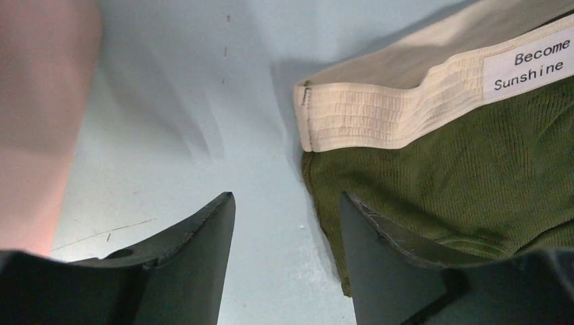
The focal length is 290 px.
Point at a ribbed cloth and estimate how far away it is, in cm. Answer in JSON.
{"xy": [473, 186], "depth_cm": 18.4}
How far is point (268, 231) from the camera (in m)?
0.184
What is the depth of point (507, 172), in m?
0.183
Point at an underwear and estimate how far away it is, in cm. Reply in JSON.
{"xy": [449, 150], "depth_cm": 17.6}
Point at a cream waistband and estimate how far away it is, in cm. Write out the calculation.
Pixel: (389, 95)
Edge pixels: (419, 30), (456, 117)
Size in the image = √((456 − 419)² + (117 − 30)²) = 95 px
Actual size ≈ 5.5 cm
Depth = focal length × actual size ÷ size in the image = 290 × 5.5 ÷ 95 = 16.8 cm
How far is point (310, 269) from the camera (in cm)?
19.9
